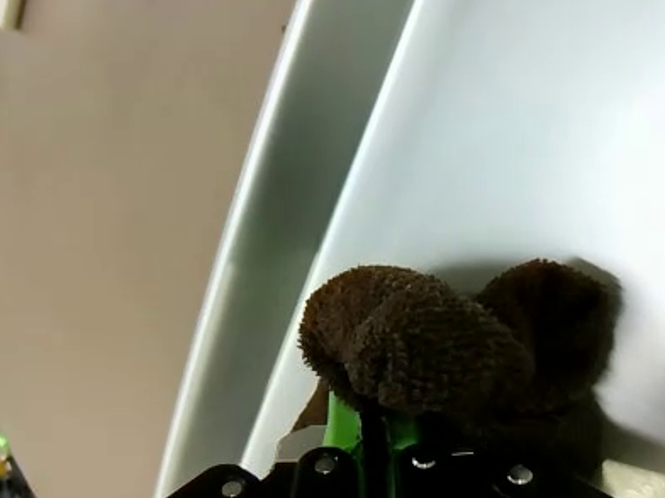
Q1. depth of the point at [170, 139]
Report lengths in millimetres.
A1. The camera is 235mm from the point at [170, 139].

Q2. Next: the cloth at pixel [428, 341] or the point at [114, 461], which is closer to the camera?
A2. The cloth at pixel [428, 341], I think.

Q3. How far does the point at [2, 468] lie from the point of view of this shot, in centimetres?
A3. Roughly 81.9cm from the viewpoint.

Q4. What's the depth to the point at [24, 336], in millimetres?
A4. Approximately 376mm.

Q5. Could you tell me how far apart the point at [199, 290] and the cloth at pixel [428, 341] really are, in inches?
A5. Approximately 5.2in.

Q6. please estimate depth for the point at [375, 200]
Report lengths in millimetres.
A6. Roughly 168mm.

